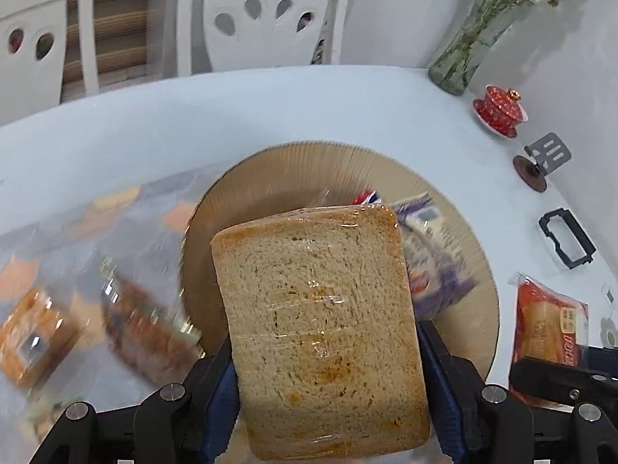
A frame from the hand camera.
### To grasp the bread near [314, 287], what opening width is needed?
The bread near [314, 287]: about 2.0 inches.

